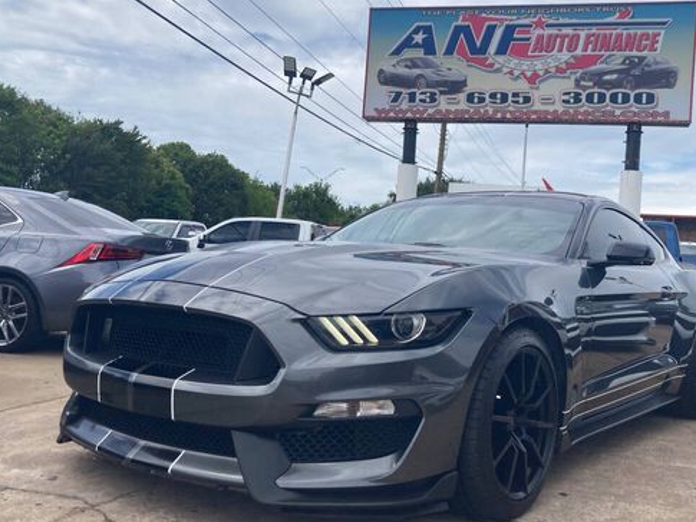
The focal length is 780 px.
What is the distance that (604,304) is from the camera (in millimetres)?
3738

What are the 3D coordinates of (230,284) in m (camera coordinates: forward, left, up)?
(2.87, 0.43, -0.09)

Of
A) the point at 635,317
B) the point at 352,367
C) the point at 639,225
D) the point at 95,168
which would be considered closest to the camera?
the point at 352,367

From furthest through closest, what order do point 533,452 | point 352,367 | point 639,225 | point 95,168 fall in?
point 95,168, point 639,225, point 533,452, point 352,367

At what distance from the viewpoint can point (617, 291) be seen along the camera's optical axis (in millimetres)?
3919

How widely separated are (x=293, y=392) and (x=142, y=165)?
185ft

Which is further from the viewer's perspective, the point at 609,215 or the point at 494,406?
the point at 609,215

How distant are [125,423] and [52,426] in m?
1.36

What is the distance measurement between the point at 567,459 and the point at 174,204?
65.8m

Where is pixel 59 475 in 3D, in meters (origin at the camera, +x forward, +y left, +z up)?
(3.30, 1.20, -0.89)

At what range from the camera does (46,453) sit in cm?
360

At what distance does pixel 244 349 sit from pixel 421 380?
2.01 ft

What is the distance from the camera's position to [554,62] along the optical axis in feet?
66.7

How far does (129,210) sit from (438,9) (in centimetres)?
4016

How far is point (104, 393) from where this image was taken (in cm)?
293

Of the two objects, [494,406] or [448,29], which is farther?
[448,29]

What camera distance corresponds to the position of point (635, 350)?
13.4 ft

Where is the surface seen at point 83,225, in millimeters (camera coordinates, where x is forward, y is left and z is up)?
(6677, 2225, 296)

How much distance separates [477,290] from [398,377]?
525 mm

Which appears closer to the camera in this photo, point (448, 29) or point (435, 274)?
point (435, 274)

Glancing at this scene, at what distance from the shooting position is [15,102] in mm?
51696

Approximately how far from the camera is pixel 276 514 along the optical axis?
2932 millimetres

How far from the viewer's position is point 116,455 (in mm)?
2863
